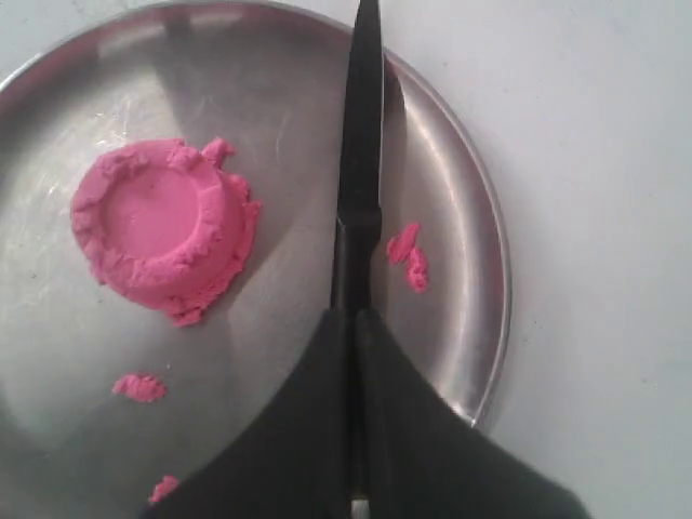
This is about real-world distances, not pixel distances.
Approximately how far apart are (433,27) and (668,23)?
0.13 m

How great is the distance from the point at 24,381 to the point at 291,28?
0.20 metres

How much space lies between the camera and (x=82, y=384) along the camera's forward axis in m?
0.23

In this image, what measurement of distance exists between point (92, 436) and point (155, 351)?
0.04 meters

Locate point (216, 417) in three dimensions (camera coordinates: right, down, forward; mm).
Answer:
(-54, 77, 225)

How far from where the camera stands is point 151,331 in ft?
0.77

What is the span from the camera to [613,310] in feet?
0.83

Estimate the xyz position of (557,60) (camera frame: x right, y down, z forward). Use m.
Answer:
(0.112, -0.093, 0.284)

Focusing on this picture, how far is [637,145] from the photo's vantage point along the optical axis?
0.27 metres

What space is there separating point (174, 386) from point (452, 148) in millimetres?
163

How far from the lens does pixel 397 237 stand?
24.4 cm

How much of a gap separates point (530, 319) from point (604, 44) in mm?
154

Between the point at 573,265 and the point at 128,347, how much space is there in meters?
0.21

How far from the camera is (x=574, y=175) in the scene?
0.27m

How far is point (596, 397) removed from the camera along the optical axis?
24.8cm

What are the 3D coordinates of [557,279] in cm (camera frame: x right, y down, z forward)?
(10.4, 2.2, 26.3)

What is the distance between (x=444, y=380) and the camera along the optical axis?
0.23m

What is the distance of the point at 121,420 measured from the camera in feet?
0.74
